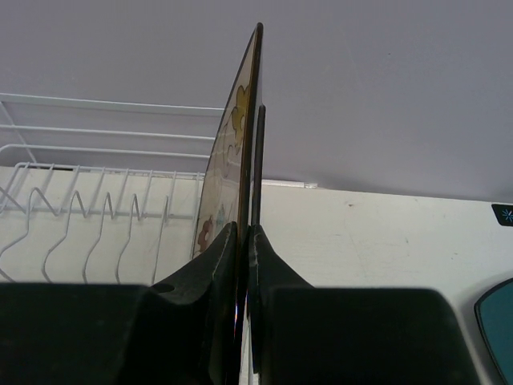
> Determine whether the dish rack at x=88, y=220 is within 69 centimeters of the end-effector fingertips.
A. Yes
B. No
A
